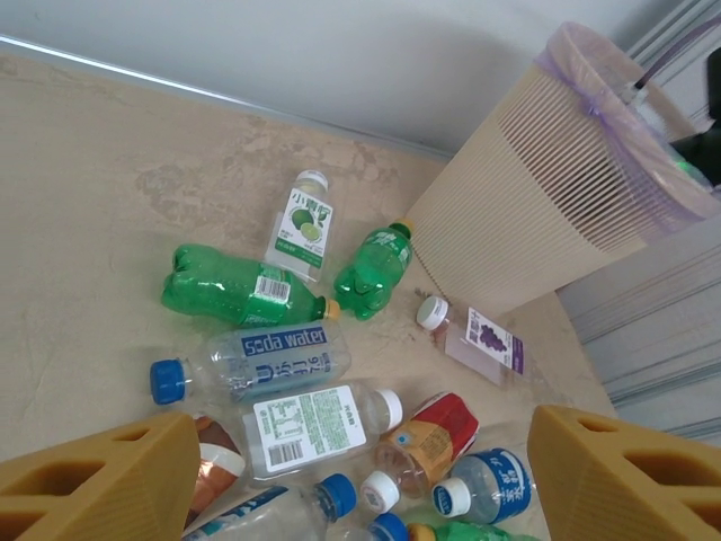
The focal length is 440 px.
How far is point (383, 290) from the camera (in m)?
0.47
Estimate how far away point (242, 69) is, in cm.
64.0
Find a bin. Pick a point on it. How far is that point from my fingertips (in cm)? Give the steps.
Where the fingertips would meet: pixel (359, 428), depth ≈ 9.4 cm
Bin: pixel (541, 214), depth ≈ 46.6 cm
Forward = object depth − fingertip depth = 46.6 − 9.4 = 37.2 cm
Right of the fingertips ≈ 19.7 cm
Down from the fingertips ≈ -9.1 cm
Straight-line distance = √(forward² + right² + down²) = √(37.2² + 19.7² + (-9.1)²) = 43.1 cm
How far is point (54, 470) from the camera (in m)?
0.07
